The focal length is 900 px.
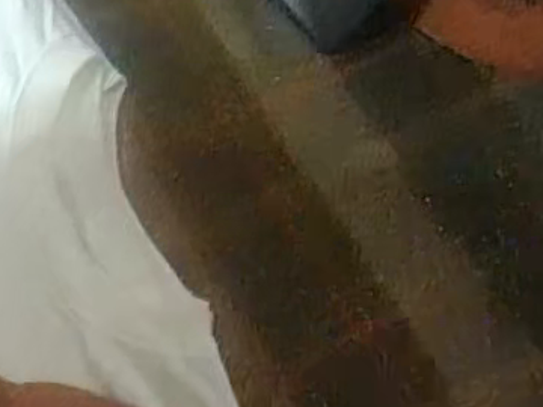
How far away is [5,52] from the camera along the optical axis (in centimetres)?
56.0

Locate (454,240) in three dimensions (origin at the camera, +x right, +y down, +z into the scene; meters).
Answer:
(0.114, 0.023, 0.567)

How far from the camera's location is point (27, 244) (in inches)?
20.54

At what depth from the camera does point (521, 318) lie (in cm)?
54.6

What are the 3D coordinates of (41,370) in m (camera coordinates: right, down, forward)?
(-0.129, 0.093, 0.507)

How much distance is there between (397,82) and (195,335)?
0.222m

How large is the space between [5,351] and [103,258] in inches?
2.93

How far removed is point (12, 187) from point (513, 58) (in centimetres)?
33.3

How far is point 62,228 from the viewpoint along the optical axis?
52.5cm

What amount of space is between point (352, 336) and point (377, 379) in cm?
2.9

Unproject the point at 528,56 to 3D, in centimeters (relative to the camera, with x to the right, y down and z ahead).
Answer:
(17.0, -9.8, 59.2)

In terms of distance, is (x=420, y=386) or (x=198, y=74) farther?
(x=198, y=74)

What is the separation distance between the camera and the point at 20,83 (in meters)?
0.555

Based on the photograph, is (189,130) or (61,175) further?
(189,130)

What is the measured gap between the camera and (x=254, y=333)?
54.9 cm

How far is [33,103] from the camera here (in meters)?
0.551

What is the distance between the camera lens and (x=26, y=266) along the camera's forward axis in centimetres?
51.9

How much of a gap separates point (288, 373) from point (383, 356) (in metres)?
0.057

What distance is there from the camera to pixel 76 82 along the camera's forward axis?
1.824ft

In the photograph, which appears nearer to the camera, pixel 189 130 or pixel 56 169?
pixel 56 169

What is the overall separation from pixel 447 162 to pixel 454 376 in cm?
13.6
